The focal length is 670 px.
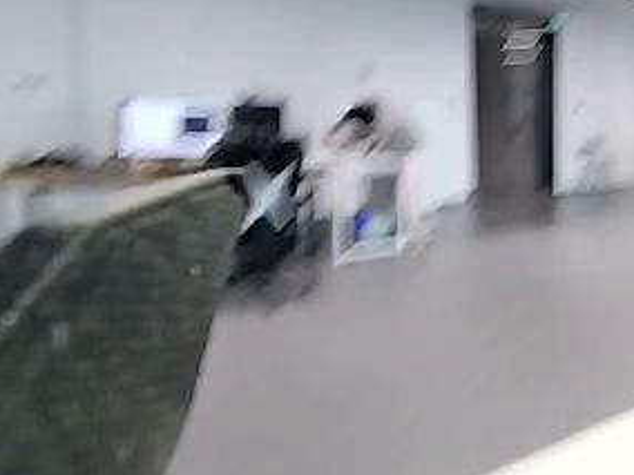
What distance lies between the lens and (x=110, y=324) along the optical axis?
72mm

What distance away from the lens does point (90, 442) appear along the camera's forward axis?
72 millimetres

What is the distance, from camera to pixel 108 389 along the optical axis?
0.073 meters

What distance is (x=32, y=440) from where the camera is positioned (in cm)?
6.6

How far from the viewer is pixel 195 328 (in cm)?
8.7

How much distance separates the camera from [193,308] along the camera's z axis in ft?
0.282

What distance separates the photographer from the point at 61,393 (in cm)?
6.8
